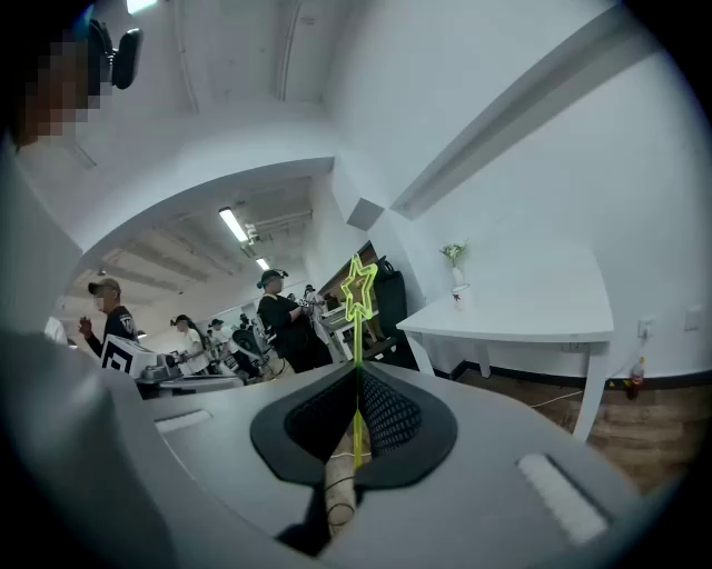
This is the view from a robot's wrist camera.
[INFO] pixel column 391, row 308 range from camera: 1.215 m
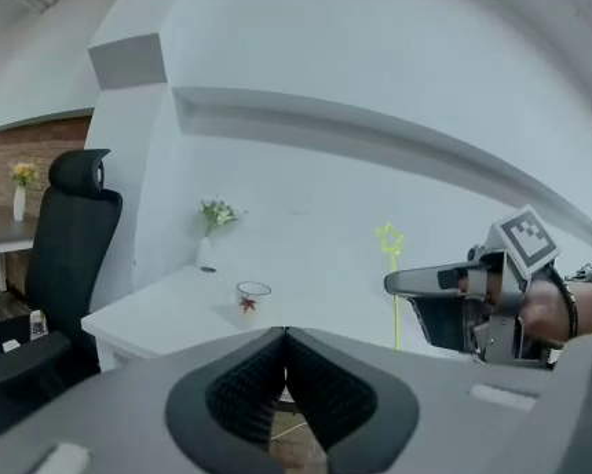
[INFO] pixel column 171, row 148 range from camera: 0.752 m
